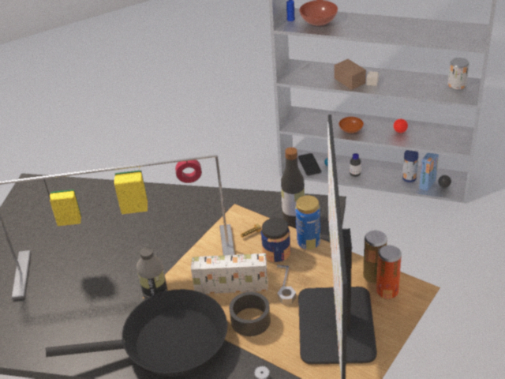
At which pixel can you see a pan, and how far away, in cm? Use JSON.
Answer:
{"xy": [166, 333], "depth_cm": 180.3}

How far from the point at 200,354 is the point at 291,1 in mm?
1790

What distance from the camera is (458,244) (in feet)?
10.48

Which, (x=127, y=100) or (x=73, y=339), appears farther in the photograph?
(x=127, y=100)

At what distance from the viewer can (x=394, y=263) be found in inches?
69.24

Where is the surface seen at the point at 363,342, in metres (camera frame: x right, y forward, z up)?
(0.247, 1.738, -0.341)

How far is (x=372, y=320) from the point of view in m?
1.78

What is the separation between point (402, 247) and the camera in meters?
3.20

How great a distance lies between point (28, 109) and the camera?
4.17 meters

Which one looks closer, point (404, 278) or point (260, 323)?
point (260, 323)

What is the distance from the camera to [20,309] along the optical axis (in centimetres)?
189.9

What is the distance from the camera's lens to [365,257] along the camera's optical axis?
1837 mm

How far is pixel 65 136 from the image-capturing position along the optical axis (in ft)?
12.97

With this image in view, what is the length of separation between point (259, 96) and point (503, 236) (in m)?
1.51

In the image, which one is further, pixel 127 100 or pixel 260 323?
pixel 127 100

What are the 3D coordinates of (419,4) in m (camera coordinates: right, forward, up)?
(1.018, 4.750, 1.129)

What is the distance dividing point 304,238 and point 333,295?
17.7cm

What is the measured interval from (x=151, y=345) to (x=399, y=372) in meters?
1.25
